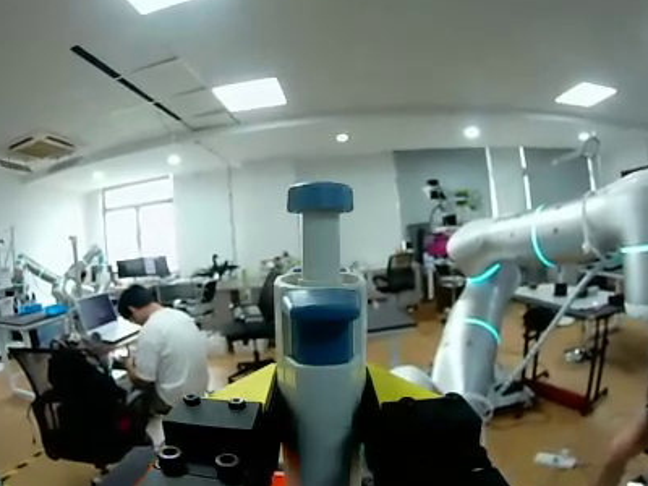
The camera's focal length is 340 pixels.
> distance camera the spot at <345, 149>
Approx. 5.06 metres.
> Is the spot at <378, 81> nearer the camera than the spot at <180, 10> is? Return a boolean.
False
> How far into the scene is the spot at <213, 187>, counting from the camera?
Approx. 5.25 metres.
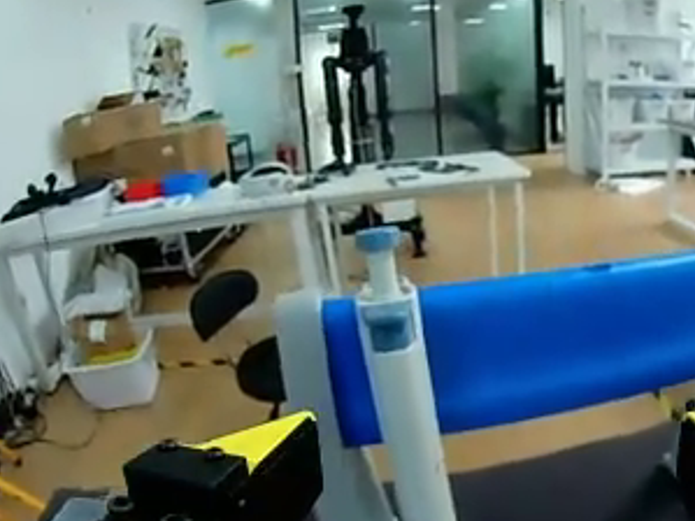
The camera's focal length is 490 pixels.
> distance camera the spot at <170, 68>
Approx. 4.32 metres.
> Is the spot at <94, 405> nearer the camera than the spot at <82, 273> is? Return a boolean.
True
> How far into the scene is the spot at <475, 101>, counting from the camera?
Approx. 5.47 metres.
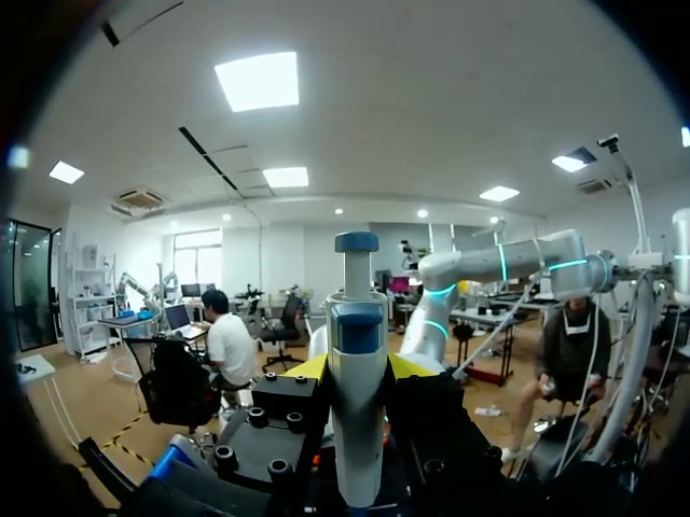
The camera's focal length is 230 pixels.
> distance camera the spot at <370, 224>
Approx. 5.62 metres.
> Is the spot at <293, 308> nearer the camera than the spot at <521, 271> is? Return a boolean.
False
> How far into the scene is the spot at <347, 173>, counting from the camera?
Approx. 3.08 metres.
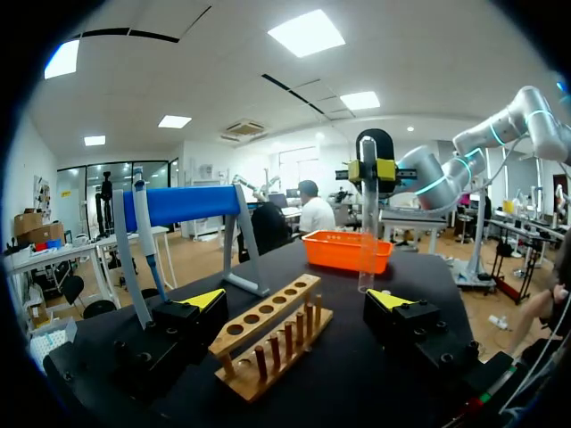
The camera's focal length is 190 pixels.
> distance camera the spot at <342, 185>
Approx. 5.38 metres.
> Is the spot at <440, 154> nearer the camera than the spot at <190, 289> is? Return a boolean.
False
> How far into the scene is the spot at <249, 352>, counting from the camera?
Approx. 0.24 metres.
